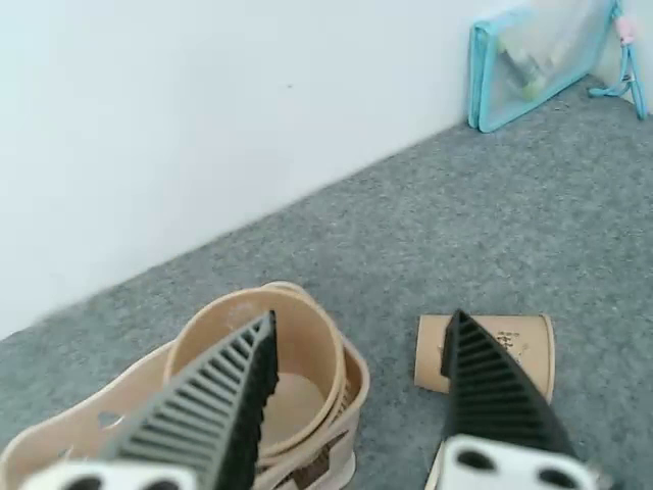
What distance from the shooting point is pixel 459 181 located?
40.6cm

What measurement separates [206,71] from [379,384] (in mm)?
264

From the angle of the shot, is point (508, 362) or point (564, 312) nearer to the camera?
point (508, 362)

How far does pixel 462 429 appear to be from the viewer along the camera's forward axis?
8.5cm

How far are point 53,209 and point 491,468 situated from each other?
0.389 m

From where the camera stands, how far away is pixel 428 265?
36.4 cm

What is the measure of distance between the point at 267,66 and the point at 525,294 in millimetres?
271

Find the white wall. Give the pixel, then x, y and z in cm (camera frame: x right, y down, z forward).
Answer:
(205,124), at (-9.3, -9.9, 38.8)

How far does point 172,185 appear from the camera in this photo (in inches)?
15.96

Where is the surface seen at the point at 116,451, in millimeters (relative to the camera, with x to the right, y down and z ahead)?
(-34, 35, 79)

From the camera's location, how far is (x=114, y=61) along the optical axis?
32.0 centimetres

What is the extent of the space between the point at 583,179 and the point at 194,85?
34.0cm

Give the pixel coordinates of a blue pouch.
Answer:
(540,56)

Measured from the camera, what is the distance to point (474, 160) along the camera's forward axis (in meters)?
0.417

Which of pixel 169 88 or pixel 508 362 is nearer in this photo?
pixel 508 362

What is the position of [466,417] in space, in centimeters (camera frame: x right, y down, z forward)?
(2.8, 3.3, 8.8)

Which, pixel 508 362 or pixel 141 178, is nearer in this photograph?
pixel 508 362

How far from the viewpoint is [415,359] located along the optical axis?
31.6 cm

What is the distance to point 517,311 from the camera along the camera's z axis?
0.351m
